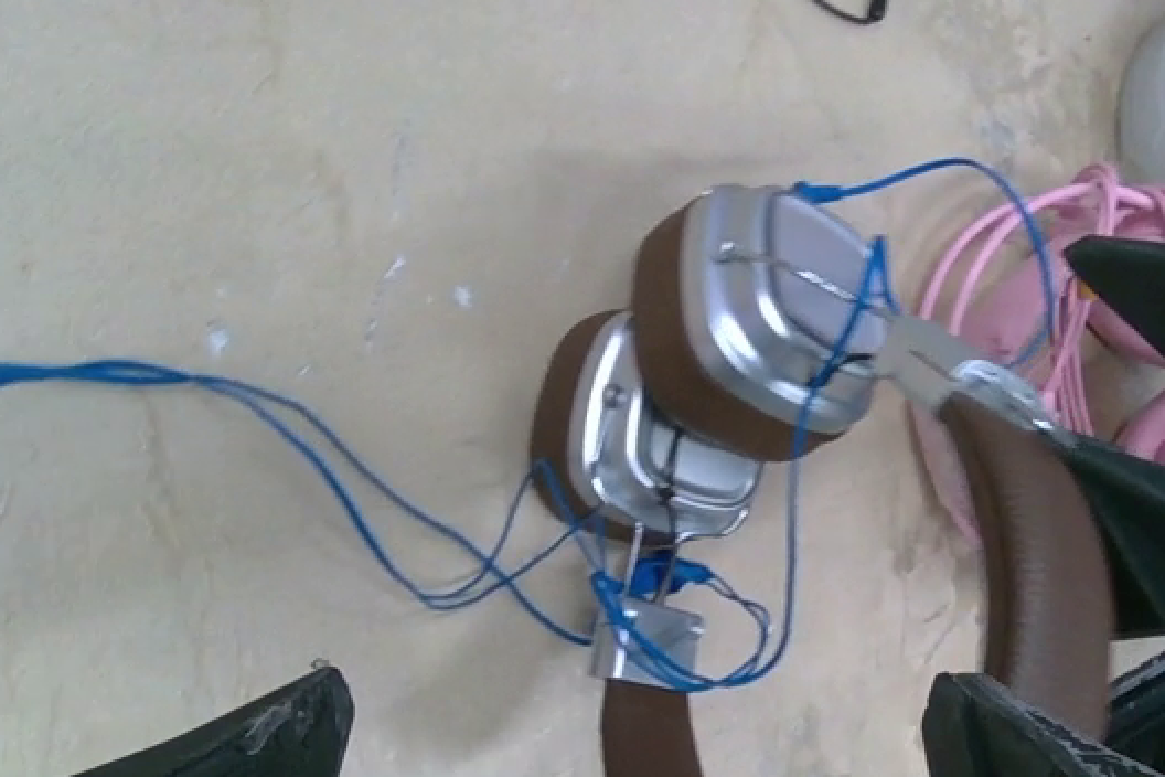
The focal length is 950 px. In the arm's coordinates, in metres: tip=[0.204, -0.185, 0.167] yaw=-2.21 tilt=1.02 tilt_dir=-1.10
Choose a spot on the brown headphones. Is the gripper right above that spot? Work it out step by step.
Brown headphones: at (676, 396)
Going straight down, the gripper lands at: (361, 631)
Error right in the picture ~ 0.064 m
Error up in the picture ~ 0.066 m
Picture right, in the arm's axes = (cos(yaw), sin(yaw)) = (cos(-2.21), sin(-2.21)) = (-0.597, -0.803)
Picture up, in the arm's axes = (-sin(yaw), cos(yaw)) = (0.803, -0.597)
Move = error right * picture right + error up * picture up = 0.064 * (-0.597, -0.803) + 0.066 * (0.803, -0.597) = (0.015, -0.091) m
Goal = tip + move = (0.204, -0.185) + (0.015, -0.091) = (0.219, -0.276) m
Length of the move = sqrt(0.015**2 + (-0.091)**2) = 0.092 m
Lined up (within 0.02 m)? 0.092 >= 0.02, so no
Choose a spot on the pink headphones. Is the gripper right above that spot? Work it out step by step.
Pink headphones: at (1104, 208)
Going straight down, the gripper lands at: (361, 631)
Error right in the picture ~ 0.279 m
Error up in the picture ~ 0.169 m
Picture right, in the arm's axes = (cos(yaw), sin(yaw)) = (cos(-2.21), sin(-2.21)) = (-0.597, -0.803)
Picture up, in the arm's axes = (-sin(yaw), cos(yaw)) = (0.803, -0.597)
Move = error right * picture right + error up * picture up = 0.279 * (-0.597, -0.803) + 0.169 * (0.803, -0.597) = (-0.031, -0.325) m
Goal = tip + move = (0.204, -0.185) + (-0.031, -0.325) = (0.173, -0.510) m
Length of the move = sqrt((-0.031)**2 + (-0.325)**2) = 0.326 m
Lined up (within 0.02 m)? 0.326 >= 0.02, so no
